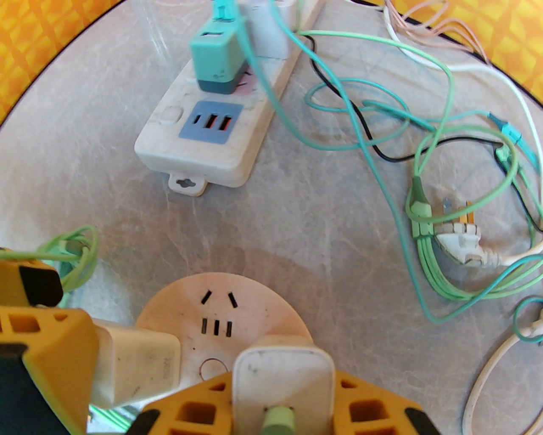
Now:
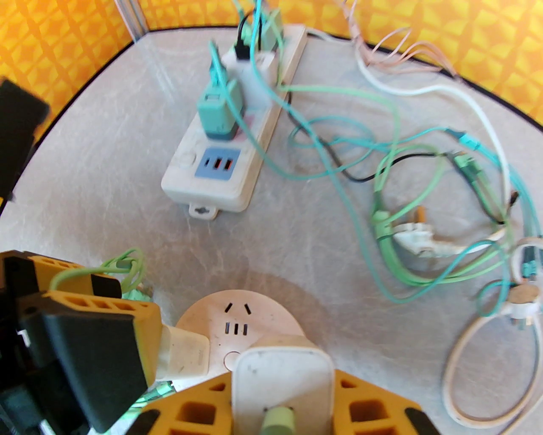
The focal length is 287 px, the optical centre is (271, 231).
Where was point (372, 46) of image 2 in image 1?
[400, 13]
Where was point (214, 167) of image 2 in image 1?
[206, 126]
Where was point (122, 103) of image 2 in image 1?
[105, 56]
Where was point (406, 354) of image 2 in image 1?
[434, 382]
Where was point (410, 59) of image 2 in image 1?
[440, 35]
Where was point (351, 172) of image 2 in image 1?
[382, 148]
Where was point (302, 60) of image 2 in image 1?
[320, 17]
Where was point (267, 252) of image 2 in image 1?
[272, 244]
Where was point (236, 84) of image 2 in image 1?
[245, 22]
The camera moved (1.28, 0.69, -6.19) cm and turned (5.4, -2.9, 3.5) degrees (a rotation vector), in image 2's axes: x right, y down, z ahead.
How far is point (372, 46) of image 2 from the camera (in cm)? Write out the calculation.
Match in image 1: (400, 13)
Lens distortion: too large to triangulate
Depth by eye ≈ 34.0 cm
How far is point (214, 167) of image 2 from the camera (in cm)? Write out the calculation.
Match in image 1: (206, 126)
Lens distortion: too large to triangulate
Depth by eye ≈ 23.6 cm
